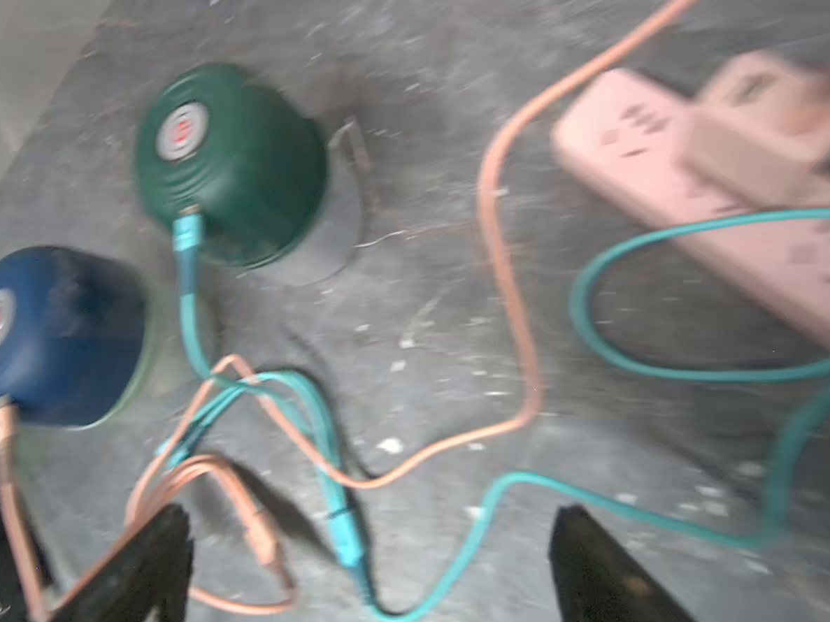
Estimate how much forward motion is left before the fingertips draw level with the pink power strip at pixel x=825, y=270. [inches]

3.7

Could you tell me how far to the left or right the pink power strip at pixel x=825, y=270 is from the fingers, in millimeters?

right 166

